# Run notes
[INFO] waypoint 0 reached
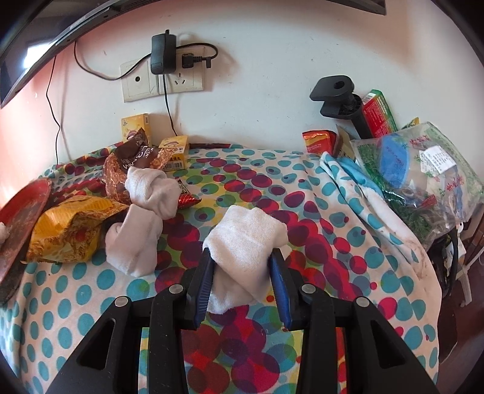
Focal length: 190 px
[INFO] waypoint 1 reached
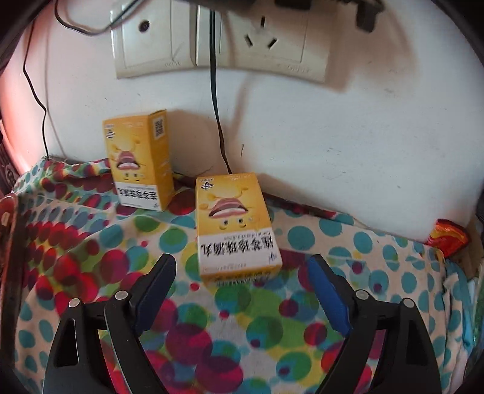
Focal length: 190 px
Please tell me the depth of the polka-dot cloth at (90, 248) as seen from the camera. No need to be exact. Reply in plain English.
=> The camera sees the polka-dot cloth at (90, 248) at a depth of 122 millimeters.
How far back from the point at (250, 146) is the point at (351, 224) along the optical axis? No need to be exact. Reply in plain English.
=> The depth of the point at (351, 224) exceeds that of the point at (250, 146) by 22 millimeters.
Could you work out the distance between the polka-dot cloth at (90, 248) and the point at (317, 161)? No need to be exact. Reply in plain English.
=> A straight line from the polka-dot cloth at (90, 248) to the point at (317, 161) would be 207 millimeters long.
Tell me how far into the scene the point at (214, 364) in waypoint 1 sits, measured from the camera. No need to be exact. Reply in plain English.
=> The depth at the point at (214, 364) in waypoint 1 is 87 millimeters.
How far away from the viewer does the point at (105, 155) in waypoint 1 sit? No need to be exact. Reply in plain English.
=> The estimated depth of the point at (105, 155) in waypoint 1 from the camera is 190 millimeters.
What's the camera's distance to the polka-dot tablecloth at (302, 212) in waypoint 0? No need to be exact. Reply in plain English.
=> The range from the camera to the polka-dot tablecloth at (302, 212) in waypoint 0 is 207 millimeters.
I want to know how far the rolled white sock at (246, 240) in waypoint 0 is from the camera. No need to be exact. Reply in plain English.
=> The distance from the camera to the rolled white sock at (246, 240) in waypoint 0 is 115 millimeters.
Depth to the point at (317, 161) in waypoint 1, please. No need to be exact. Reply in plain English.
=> From the lens, the point at (317, 161) in waypoint 1 is about 134 millimeters away.
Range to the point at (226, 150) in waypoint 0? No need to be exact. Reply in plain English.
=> The distance between the camera and the point at (226, 150) in waypoint 0 comes out to 338 millimeters.
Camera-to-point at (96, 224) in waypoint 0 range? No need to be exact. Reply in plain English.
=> The point at (96, 224) in waypoint 0 is at a depth of 144 millimeters.
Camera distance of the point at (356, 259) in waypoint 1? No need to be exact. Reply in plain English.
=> From the look of it, the point at (356, 259) in waypoint 1 is 138 millimeters from the camera.
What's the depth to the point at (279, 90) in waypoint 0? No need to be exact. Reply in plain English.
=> The point at (279, 90) in waypoint 0 is at a depth of 277 millimeters.
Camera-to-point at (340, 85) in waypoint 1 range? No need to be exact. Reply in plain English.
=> The point at (340, 85) in waypoint 1 has a depth from the camera of 88 millimeters.
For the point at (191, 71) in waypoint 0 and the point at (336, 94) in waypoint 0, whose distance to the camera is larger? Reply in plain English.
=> Ranking the point at (191, 71) in waypoint 0 and the point at (336, 94) in waypoint 0 by depth, the farther comes out as the point at (191, 71) in waypoint 0.
